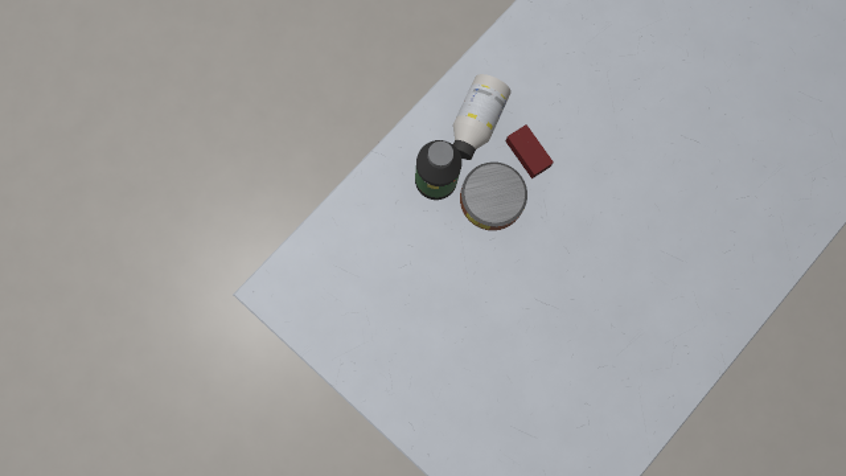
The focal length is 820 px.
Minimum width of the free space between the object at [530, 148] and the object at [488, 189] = 1.8 centimetres
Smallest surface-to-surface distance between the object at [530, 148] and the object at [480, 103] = 1.9 centimetres
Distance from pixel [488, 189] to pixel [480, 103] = 11.1 centimetres
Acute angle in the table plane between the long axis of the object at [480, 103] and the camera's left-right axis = 66°
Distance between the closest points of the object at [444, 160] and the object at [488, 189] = 0.7 centimetres
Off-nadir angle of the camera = 11°
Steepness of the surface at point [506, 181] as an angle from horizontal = 0°
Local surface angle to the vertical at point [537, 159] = 90°
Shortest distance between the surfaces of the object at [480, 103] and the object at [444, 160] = 0.9 centimetres
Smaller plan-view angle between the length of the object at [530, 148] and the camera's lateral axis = 56°
